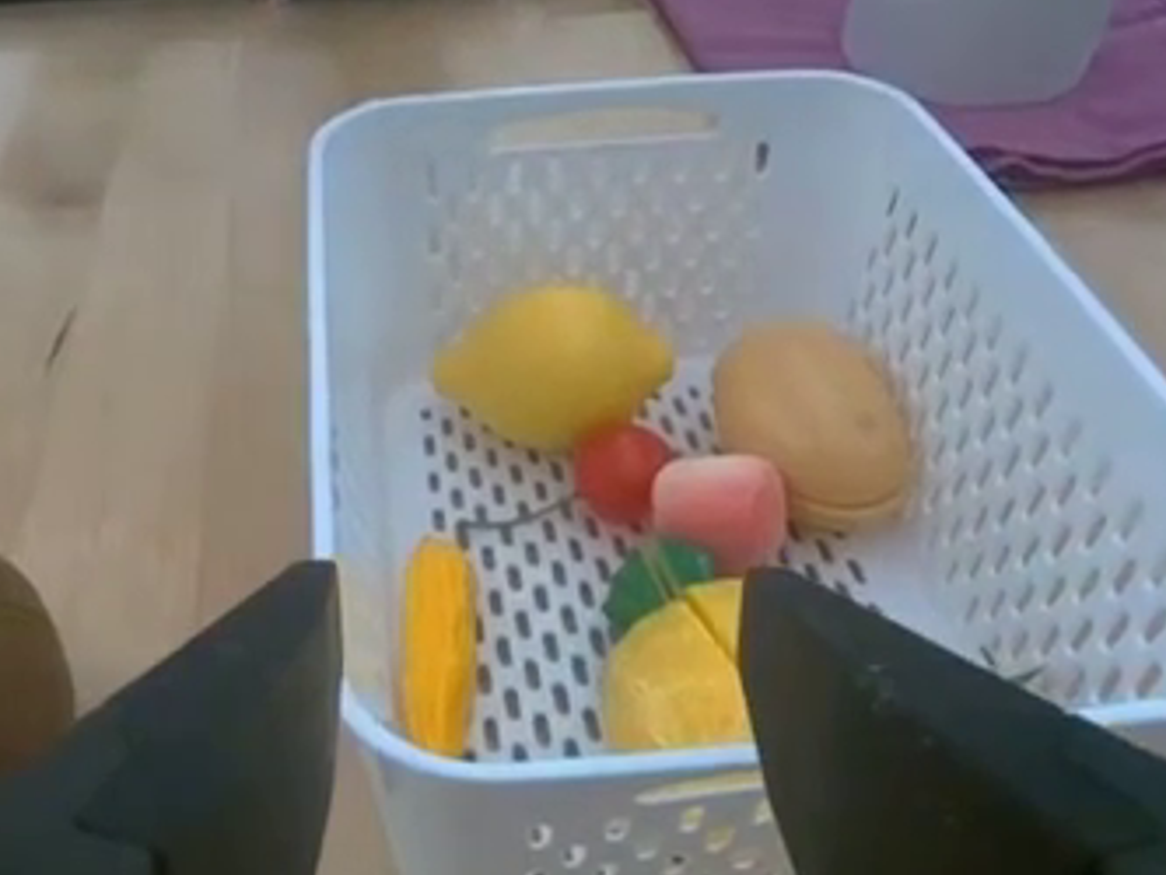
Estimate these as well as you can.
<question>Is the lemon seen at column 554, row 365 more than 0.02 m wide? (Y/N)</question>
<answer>Y</answer>
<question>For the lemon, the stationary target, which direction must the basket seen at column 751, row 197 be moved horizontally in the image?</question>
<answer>left</answer>
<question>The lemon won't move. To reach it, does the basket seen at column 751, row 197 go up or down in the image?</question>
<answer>down</answer>
